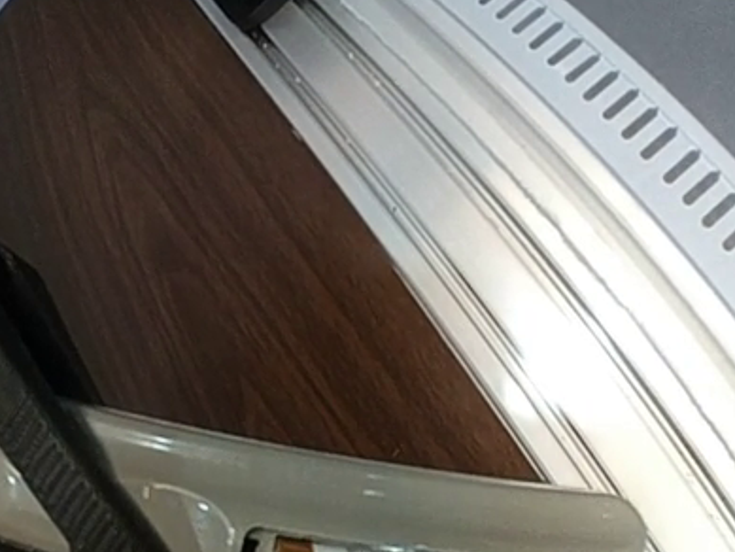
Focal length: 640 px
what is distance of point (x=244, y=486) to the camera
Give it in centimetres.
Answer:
9.1 cm.
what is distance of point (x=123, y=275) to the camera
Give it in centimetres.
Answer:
31.3 cm.
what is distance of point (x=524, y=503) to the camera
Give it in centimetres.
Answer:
9.6 cm.
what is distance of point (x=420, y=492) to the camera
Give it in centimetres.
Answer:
9.2 cm.
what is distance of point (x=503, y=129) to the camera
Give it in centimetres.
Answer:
24.8 cm.
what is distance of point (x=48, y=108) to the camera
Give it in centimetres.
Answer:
37.1 cm.
